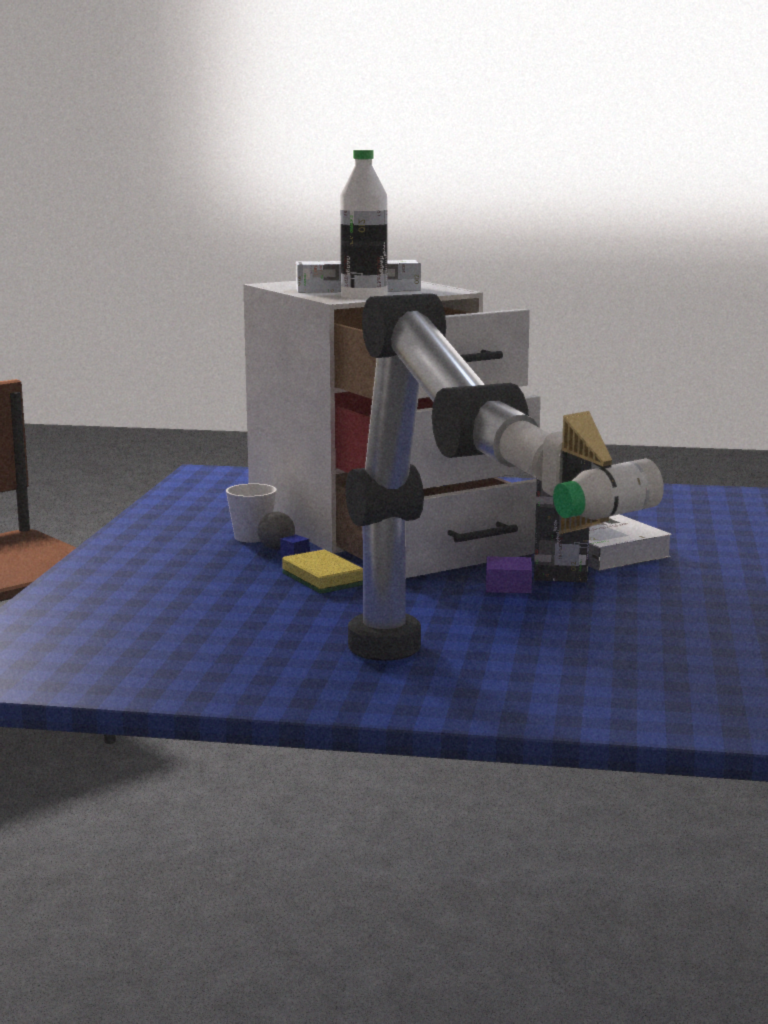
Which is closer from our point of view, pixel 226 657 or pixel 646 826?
pixel 226 657

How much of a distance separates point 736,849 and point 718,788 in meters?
0.28

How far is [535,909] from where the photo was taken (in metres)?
2.83

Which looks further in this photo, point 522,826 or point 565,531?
point 522,826

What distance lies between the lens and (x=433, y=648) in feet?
5.86

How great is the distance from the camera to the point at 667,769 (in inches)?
59.58

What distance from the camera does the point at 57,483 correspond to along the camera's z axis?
19.819 feet

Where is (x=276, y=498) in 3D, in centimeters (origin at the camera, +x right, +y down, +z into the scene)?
(-17.1, -2.1, 230.6)

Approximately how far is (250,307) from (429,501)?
495 millimetres

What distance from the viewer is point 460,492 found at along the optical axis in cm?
204.3

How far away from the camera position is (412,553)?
6.632 feet

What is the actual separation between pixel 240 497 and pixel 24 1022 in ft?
3.36

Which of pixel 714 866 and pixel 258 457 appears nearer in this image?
pixel 258 457

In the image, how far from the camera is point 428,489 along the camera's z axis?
7.748 feet

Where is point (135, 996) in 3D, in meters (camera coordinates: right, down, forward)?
(-0.438, 0.854, 2.560)

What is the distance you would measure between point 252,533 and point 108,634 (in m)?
0.43

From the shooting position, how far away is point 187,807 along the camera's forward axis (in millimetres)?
3249
